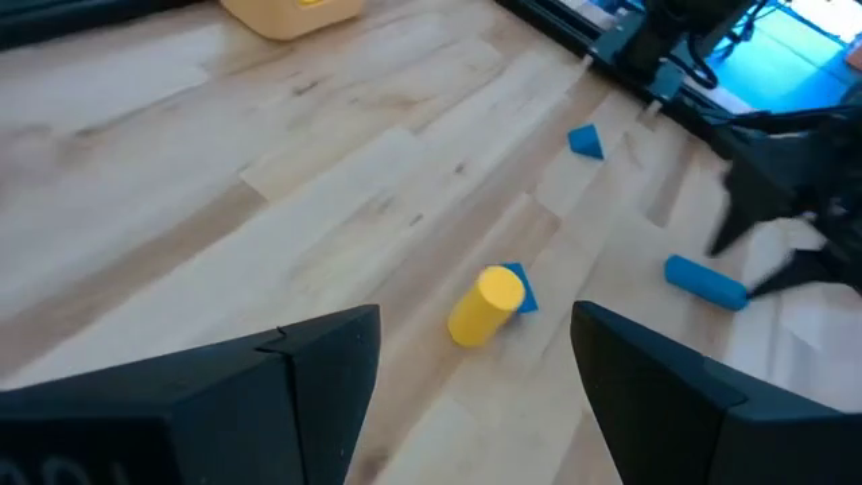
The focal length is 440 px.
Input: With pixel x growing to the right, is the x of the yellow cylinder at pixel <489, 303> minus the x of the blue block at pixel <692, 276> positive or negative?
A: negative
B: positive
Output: A: negative
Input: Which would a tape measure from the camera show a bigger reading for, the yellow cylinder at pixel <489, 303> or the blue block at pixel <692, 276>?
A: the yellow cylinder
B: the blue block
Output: B: the blue block
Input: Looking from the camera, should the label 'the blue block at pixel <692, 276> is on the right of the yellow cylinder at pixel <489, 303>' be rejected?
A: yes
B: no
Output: B: no
